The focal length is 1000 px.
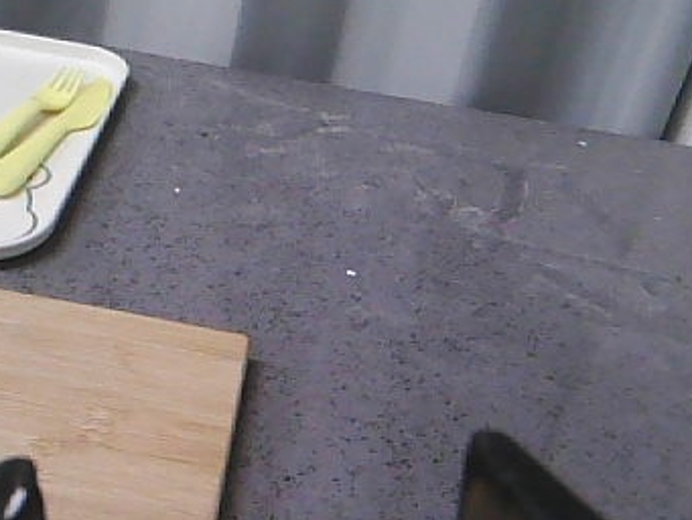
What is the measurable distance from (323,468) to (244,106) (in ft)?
1.111

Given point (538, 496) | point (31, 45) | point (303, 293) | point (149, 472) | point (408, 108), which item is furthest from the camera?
point (408, 108)

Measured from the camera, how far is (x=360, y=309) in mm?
509

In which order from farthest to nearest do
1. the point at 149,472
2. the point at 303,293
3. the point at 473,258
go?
1. the point at 473,258
2. the point at 303,293
3. the point at 149,472

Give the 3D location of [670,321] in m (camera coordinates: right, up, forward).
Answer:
(0.171, -0.033, 0.556)

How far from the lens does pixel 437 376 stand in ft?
1.567

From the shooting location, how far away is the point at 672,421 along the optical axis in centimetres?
48.5

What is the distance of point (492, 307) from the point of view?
1.754 ft

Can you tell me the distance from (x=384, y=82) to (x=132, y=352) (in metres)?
0.400

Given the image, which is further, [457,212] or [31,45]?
[31,45]

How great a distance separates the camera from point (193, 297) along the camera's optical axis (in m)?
0.491

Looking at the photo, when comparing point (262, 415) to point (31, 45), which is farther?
point (31, 45)

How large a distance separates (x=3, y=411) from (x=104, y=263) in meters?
0.134

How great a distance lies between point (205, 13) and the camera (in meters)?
0.740

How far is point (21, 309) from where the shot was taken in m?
0.428

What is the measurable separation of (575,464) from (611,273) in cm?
17.2

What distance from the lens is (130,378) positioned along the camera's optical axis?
409mm

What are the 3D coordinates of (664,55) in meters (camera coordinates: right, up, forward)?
(0.223, 0.144, 0.737)

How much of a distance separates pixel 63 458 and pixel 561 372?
247mm

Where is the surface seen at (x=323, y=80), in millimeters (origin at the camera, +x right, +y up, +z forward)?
(-17, 137, 762)

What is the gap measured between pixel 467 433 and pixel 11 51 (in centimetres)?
42.5

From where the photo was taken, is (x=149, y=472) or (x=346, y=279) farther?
(x=346, y=279)

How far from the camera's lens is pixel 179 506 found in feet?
1.179
